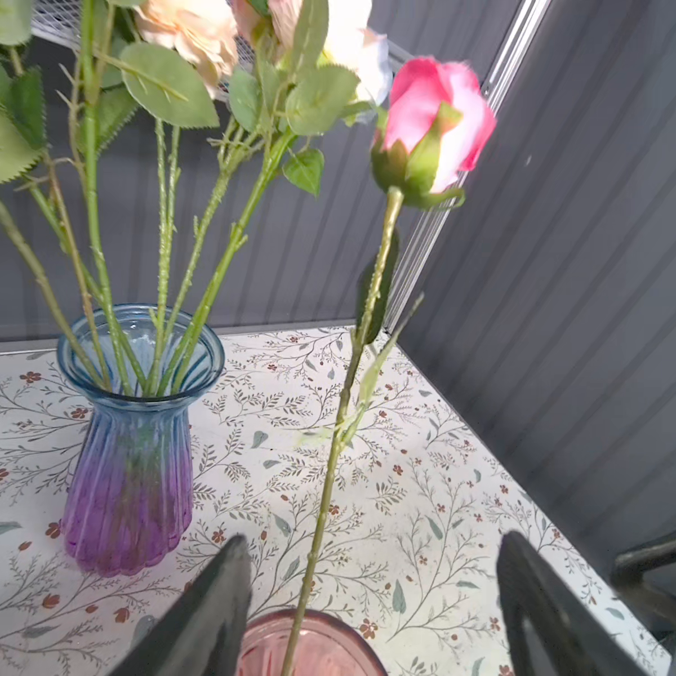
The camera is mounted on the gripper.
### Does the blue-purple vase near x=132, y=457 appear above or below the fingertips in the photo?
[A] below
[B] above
[B]

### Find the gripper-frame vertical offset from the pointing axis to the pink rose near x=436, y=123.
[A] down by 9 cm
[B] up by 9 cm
[B]

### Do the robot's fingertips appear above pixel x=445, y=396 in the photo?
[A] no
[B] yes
[A]

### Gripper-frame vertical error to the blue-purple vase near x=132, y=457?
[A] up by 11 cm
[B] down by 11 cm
[B]

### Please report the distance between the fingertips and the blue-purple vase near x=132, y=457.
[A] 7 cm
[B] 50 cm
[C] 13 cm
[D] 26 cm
[D]

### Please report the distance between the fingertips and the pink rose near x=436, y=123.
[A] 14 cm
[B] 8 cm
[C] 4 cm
[A]

